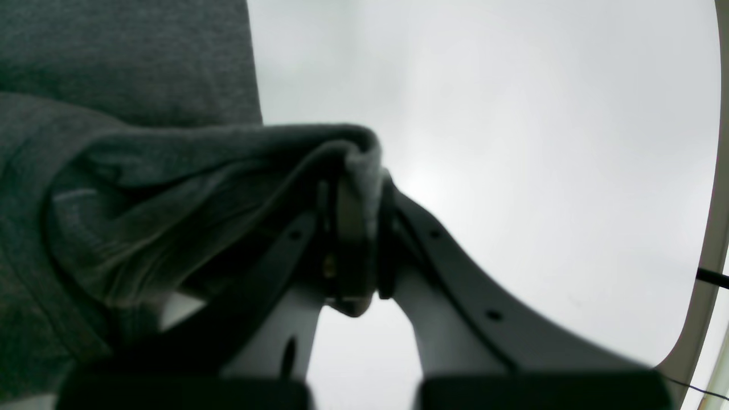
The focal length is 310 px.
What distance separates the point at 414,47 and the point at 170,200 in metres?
0.153

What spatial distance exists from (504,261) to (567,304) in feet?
0.271

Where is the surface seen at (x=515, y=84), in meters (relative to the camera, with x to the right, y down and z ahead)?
(0.101, -0.081, 0.210)

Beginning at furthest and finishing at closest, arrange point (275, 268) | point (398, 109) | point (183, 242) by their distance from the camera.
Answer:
point (398, 109)
point (183, 242)
point (275, 268)

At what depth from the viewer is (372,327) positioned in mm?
203

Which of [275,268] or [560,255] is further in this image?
[560,255]

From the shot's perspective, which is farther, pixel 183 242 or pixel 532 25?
pixel 532 25

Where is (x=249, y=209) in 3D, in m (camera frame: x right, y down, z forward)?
(-0.046, 0.002, 0.123)

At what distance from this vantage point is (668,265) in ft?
0.989

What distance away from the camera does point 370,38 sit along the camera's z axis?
17.5 cm

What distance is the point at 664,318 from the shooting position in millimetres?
313

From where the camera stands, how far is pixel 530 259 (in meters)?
0.239

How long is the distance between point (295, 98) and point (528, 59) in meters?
0.159

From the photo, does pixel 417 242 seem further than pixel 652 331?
No

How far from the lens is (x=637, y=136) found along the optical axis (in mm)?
257

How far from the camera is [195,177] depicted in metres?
0.120

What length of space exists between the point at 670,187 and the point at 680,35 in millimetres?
129

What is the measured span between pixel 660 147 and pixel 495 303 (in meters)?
0.319

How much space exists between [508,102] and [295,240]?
18.9 cm

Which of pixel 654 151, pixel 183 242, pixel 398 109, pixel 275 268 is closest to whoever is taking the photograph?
pixel 275 268

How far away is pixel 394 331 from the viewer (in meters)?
0.209

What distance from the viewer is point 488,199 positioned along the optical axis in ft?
0.717

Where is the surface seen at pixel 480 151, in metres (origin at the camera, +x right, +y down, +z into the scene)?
(0.078, -0.037, 0.210)
